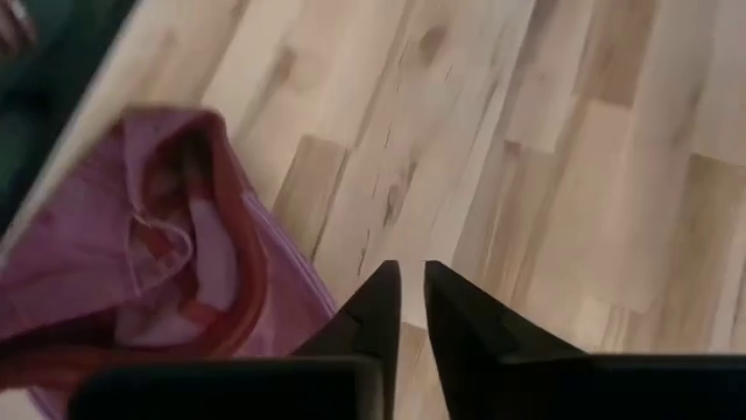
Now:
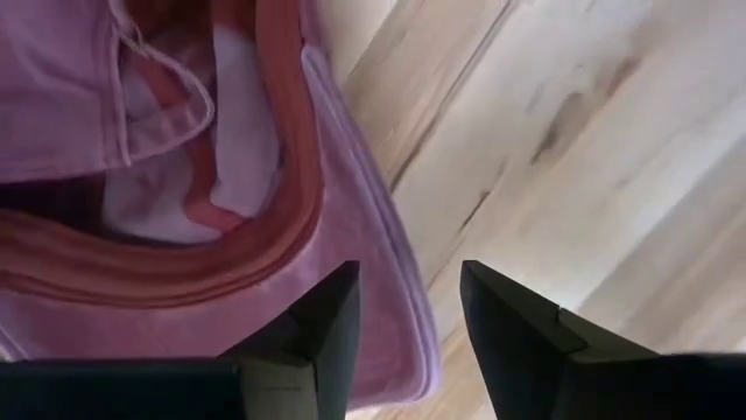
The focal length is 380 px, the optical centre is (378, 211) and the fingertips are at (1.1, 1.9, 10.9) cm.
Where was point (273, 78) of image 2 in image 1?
[227, 216]
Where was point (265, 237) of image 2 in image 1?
[235, 319]
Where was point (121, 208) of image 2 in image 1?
[130, 329]
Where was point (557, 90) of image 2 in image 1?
[384, 185]
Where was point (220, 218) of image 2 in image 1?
[204, 313]
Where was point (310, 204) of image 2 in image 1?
[260, 282]
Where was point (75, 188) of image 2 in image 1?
[95, 325]
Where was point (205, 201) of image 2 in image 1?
[193, 301]
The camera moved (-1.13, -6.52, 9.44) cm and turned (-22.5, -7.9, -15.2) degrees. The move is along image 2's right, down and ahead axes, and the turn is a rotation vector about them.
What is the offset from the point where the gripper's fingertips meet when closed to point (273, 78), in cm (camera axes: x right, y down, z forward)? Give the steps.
In image 1: (227, 216)
Lens distortion: small
Corrected for the turn = (227, 216) rotated by (22.5, 7.9, 15.2) degrees = (298, 28)
Shift in y = 28 − 78 = -50 px
Pixels from centre = 28 − 211 = -183 px
Depth = (focal length × move down − pixels from centre × move ahead) ÷ shift = (380 × (-6.52) − (-183) × 9.44) ÷ (-50) = (-2477.6 − (-1727.52)) ÷ (-50) = -750.08 ÷ (-50) = 15.0 cm
Right of the camera = (x − centre x) × depth ÷ focal length = (273 − 378) × 15.0 ÷ 380 = -4.1 cm
Down from the camera = (y − centre y) × depth ÷ focal length = (78 − 211) × 15.0 ÷ 380 = -5.2 cm
Offset = (right, down, depth) − fingertips = (-4.1, -5.2, 15.0) − (1.1, 1.9, 10.9) = (-5.2, -7.1, 4.1) cm
Between the fingers? no
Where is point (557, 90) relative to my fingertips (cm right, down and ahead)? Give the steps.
In image 1: (384, 185)
Lens distortion: small
Corrected for the turn = (384, 185) rotated by (22.5, 7.9, 15.2) degrees = (470, 33)
Shift in x = 470 − 557 = -87 px
Pixels from centre = 470 − 378 = 92 px
Depth = (focal length × move right − pixels from centre × move ahead) ÷ shift = (380 × (-1.13) − 92 × 9.44) ÷ (-87) = (-429.4 − 868.48) ÷ (-87) = -1297.88 ÷ (-87) = 14.9 cm
Right of the camera = (x − centre x) × depth ÷ focal length = (557 − 378) × 14.9 ÷ 380 = 7.0 cm
Down from the camera = (y − centre y) × depth ÷ focal length = (90 − 211) × 14.9 ÷ 380 = -4.7 cm
Offset = (right, down, depth) − fingertips = (7.0, -4.7, 14.9) − (1.1, 1.9, 10.9) = (5.9, -6.6, 4.0) cm
Between the fingers? no
